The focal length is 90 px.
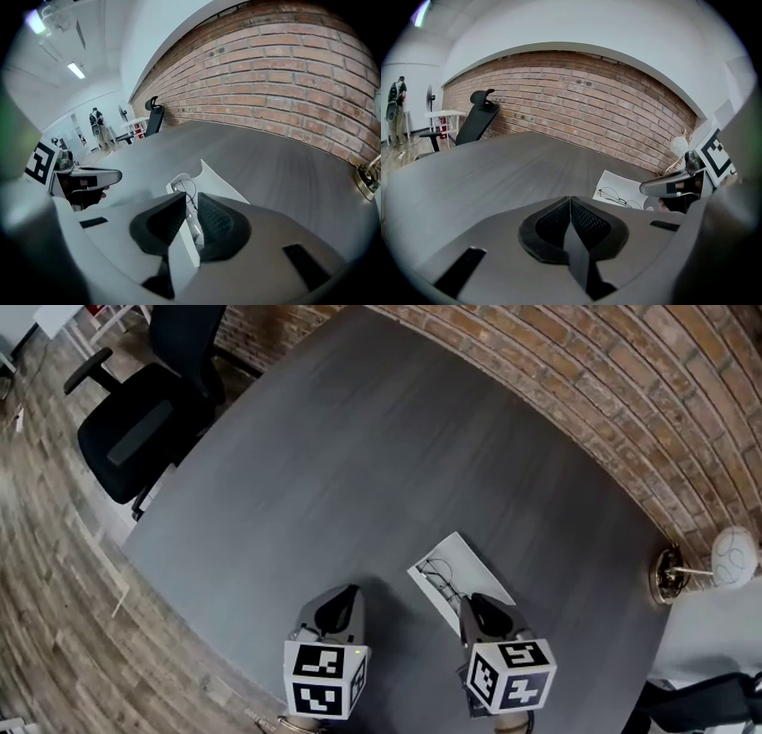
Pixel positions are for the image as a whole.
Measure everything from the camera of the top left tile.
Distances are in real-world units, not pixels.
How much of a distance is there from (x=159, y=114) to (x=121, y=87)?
3959mm

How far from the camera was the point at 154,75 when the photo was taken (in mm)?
931

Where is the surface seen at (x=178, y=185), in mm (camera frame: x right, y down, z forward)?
(-29, 78, 203)

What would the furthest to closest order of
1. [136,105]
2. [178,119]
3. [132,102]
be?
[132,102]
[136,105]
[178,119]

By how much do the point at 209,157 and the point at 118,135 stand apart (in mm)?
4890

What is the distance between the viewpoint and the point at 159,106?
3.312 feet

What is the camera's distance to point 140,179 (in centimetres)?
24.2

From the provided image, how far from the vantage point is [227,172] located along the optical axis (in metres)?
0.221

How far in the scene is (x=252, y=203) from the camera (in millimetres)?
140

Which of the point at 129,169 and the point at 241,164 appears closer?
the point at 241,164

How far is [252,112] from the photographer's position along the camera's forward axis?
39.2cm

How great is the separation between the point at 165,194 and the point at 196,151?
0.184 metres

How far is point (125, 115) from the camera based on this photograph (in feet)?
11.423

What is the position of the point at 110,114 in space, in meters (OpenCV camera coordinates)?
(-3.614, -1.699, 3.113)

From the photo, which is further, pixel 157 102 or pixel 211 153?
pixel 157 102

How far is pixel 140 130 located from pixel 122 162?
1.661 metres

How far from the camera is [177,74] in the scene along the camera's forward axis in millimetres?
655
